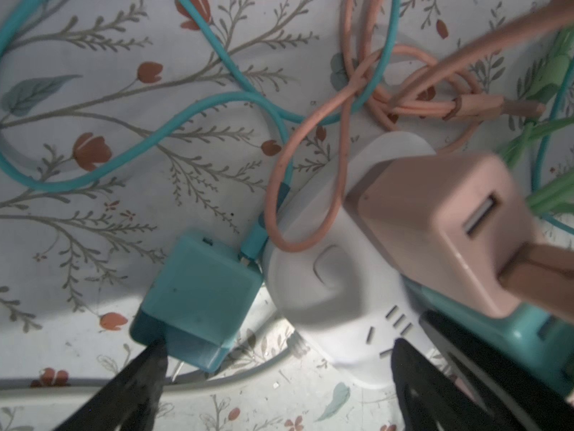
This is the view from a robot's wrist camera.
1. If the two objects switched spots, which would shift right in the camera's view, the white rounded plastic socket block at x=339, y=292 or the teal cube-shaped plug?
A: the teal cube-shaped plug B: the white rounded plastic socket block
A
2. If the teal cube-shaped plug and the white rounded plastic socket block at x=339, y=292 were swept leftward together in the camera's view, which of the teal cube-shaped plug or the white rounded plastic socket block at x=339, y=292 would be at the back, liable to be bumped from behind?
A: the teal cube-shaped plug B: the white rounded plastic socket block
B
